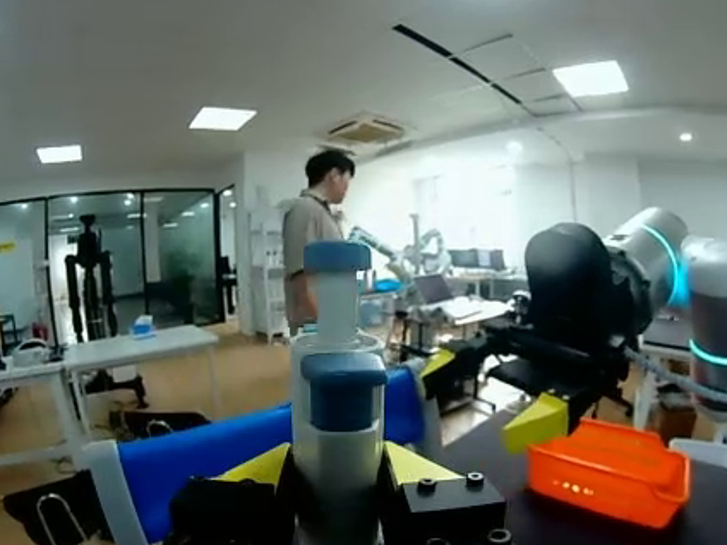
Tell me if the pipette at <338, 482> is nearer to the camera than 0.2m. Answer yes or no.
Yes.
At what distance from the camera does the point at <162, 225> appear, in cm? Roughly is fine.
509cm.
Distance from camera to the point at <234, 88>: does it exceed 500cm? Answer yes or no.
No.
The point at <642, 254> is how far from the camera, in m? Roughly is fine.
0.27m.
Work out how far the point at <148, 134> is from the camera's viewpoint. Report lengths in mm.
3353mm.
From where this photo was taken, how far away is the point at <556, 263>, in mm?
249mm.
